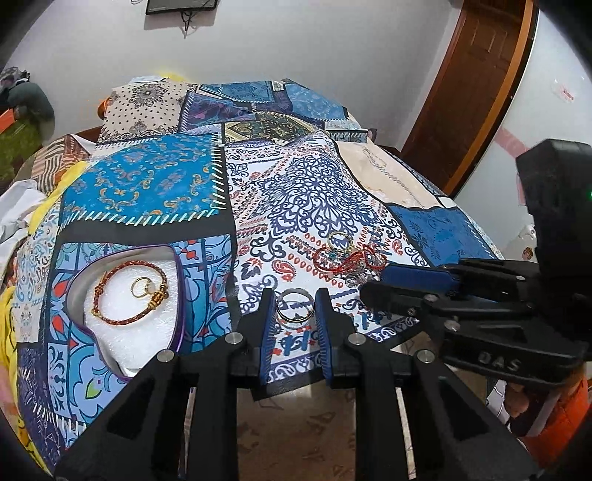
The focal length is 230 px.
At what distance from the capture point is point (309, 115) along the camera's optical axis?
63.3 centimetres

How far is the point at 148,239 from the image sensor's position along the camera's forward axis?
188 mm

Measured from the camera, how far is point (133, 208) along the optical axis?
0.202m

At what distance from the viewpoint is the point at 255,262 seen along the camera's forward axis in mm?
155

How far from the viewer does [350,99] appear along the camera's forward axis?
1.532m

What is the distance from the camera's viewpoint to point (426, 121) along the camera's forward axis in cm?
165.5

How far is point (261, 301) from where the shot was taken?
0.108 m

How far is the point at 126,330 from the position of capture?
105 millimetres

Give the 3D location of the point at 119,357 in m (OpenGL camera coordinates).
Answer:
(-0.106, -0.071, -0.090)

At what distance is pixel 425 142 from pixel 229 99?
1.843 metres

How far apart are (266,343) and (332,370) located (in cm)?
2.9

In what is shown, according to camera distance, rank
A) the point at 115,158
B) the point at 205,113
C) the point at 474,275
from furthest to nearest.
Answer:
the point at 205,113
the point at 115,158
the point at 474,275

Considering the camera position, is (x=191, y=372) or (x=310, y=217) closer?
(x=191, y=372)

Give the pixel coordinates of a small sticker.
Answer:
(568, 94)

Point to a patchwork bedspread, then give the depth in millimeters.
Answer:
(148, 185), 226 millimeters

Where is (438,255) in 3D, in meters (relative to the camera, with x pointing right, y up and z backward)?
(0.143, -0.017, -0.198)

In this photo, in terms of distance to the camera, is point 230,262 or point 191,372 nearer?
point 191,372

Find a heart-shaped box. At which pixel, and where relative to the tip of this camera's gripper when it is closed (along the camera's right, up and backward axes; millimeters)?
(178, 289), offset (-75, 3, 2)

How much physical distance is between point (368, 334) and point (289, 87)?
2.753ft

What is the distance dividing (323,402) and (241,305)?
0.248ft

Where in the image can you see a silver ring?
[296,305]
